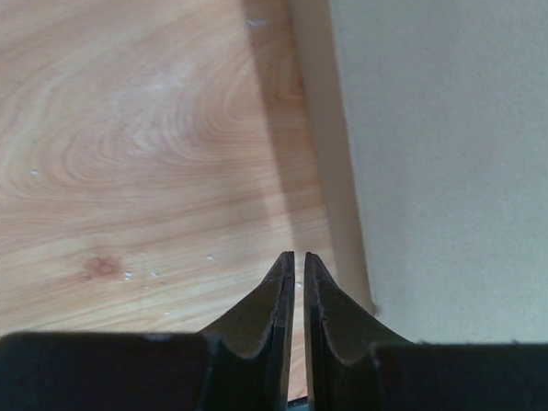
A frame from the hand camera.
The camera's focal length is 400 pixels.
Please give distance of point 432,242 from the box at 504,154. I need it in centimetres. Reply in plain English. Just about 4.0 centimeters.
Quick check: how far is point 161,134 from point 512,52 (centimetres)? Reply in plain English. About 13.4 centimeters.
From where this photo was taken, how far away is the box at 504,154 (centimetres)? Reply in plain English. I'd say 13.5 centimeters.
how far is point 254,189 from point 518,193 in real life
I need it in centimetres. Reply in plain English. roughly 10.6 centimeters
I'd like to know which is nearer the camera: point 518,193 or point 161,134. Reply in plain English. Closer: point 518,193
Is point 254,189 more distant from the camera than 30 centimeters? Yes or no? No
